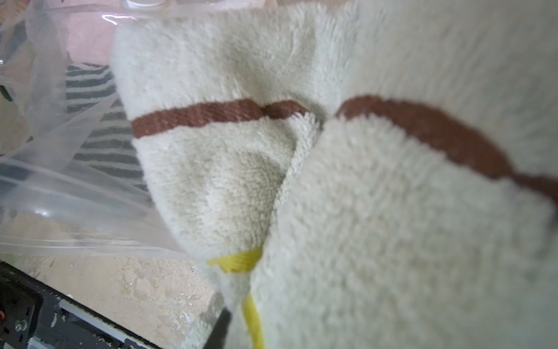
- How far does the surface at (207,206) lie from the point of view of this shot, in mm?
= 72
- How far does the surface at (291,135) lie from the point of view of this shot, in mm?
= 76
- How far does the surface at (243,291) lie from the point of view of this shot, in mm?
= 67
